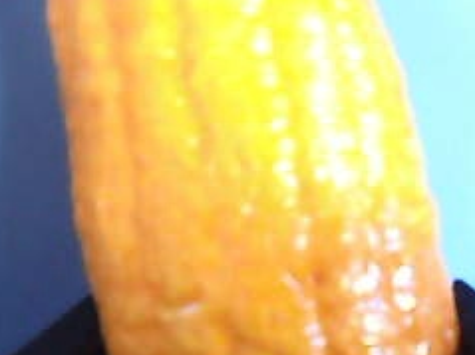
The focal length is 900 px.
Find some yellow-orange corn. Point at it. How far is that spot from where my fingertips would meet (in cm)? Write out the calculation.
Where the fingertips would meet: pixel (294, 308), depth ≈ 12.3 cm
Yellow-orange corn: pixel (253, 201), depth ≈ 9.1 cm
Forward = object depth - fingertip depth = 9.1 - 12.3 = -3.2 cm
Right of the fingertips ≈ -0.4 cm
Down from the fingertips ≈ -1.9 cm
Straight-line distance = √(forward² + right² + down²) = √((-3.2)² + (-0.4)² + (-1.9)²) = 3.7 cm
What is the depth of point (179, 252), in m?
0.092
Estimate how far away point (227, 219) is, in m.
0.092
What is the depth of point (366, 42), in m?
0.102
